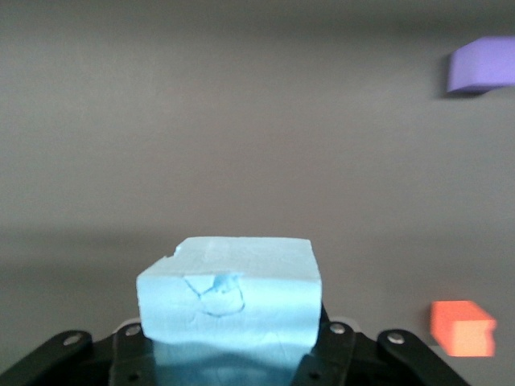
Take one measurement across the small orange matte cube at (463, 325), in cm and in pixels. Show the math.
Physical size: about 8.8 cm
Endpoints: (463, 301), (463, 357)
Size in pixels = 357 - 301 = 56 px
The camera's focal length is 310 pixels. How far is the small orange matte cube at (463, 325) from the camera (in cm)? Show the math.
Depth = focal length * physical size / size in pixels = 310 * 8.8 / 56 = 48.7 cm
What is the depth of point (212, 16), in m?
0.484
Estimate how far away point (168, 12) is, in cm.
48.6
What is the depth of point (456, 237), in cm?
51.9
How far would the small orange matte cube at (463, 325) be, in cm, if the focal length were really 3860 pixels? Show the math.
Depth = focal length * physical size / size in pixels = 3860 * 8.8 / 56 = 606.6 cm
